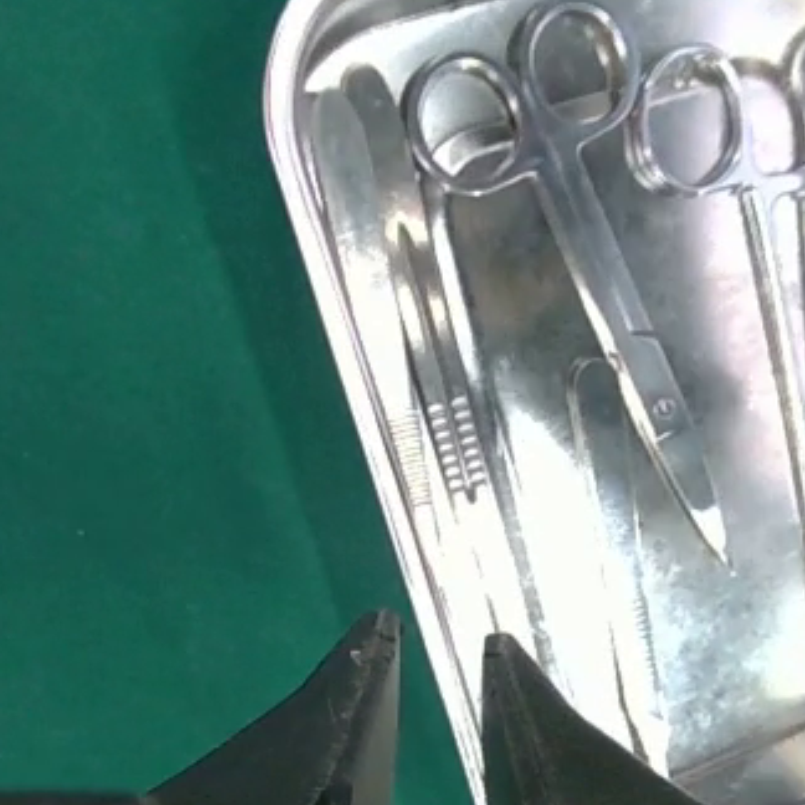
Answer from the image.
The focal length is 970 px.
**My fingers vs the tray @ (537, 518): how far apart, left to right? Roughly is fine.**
Right: 22 mm.

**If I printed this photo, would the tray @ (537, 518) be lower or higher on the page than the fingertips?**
Higher.

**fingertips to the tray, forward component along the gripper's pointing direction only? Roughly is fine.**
68 mm.

